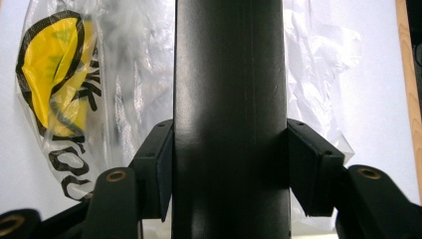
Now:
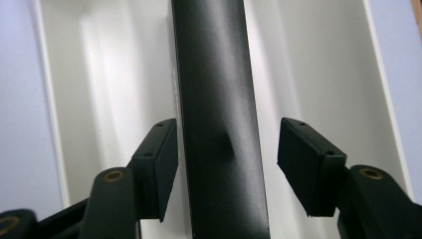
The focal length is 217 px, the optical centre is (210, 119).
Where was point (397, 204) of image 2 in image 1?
on the gripper
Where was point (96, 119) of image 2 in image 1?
out of view
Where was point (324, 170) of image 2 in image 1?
on the gripper
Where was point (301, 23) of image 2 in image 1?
out of view
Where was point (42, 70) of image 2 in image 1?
out of view
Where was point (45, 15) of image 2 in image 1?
out of view
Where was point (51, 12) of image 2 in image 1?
out of view
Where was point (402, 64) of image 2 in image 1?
out of view
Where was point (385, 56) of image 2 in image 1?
out of view
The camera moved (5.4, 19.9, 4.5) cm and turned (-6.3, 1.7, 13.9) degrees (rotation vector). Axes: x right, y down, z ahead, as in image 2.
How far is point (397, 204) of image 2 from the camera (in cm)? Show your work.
In image 1: it moves with the camera, so can't triangulate
Depth by eye ≈ 5.2 cm
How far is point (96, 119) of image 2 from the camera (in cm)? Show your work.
In image 1: out of view, so can't triangulate
Depth by eye ≈ 16.5 cm
